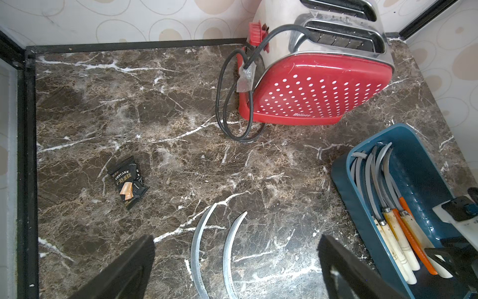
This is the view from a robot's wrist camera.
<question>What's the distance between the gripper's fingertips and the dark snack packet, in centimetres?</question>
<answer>about 29.8 cm</answer>
